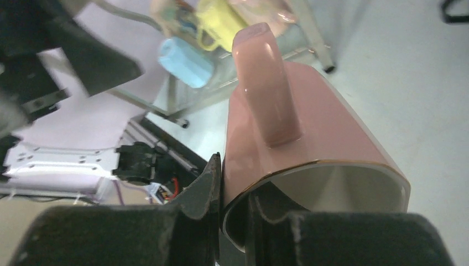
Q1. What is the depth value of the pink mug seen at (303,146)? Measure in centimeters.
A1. 8.4cm.

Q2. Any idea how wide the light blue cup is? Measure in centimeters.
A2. 7.5cm.

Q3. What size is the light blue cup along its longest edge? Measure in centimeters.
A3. 12.7cm.

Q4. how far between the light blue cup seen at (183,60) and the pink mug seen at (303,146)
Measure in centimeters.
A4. 47.1cm.

